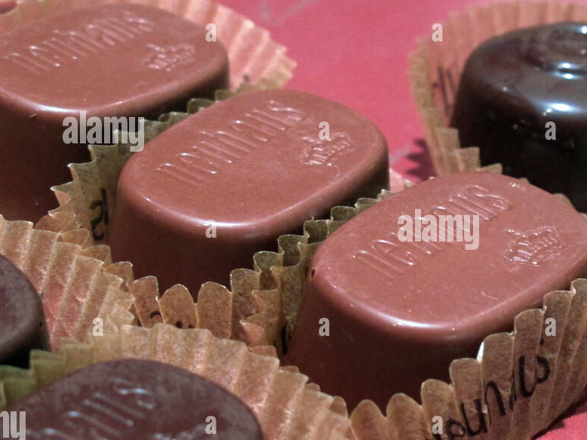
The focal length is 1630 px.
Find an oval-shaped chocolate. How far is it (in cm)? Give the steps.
Pixel: (432, 281)
Opposite edges: (288, 361), (571, 207)
Size in pixels = √((571 - 288)² + (361 - 207)²) = 322 px
Physical size ≈ 3.2 cm
Distance = focal length × physical size / size in pixels = 1630 × 3.2 / 322 = 16.2 cm
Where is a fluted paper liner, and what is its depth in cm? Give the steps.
Pixel: (213, 303)
Opposite edges: (59, 185), (295, 300)
Size in pixels = √((295 - 59)² + (300 - 185)²) = 263 px
Physical size ≈ 2.8 cm
Distance = focal length × physical size / size in pixels = 1630 × 2.8 / 263 = 17.4 cm
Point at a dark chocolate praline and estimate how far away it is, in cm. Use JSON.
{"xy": [581, 118], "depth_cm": 19.2}
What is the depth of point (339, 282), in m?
0.162
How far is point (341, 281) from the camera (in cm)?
16.2
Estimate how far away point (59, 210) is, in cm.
17.9
